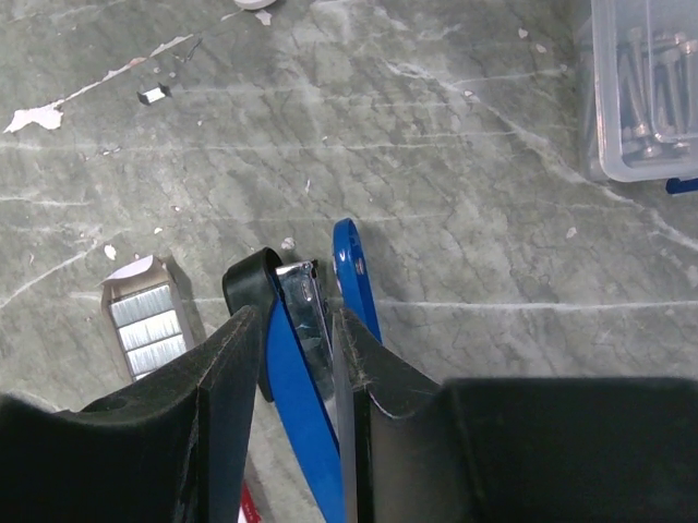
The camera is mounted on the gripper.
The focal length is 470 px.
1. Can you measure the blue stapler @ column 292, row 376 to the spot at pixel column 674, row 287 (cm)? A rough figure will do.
approx 17 cm
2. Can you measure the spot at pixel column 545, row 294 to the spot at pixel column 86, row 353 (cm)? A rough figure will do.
approx 23 cm
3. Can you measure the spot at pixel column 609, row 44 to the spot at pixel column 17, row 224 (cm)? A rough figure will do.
approx 29 cm
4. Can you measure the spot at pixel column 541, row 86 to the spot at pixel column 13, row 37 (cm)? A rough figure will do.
approx 27 cm
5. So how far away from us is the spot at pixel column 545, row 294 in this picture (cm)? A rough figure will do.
I'd say 22 cm.
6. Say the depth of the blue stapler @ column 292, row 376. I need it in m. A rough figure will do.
I'd estimate 0.21 m.
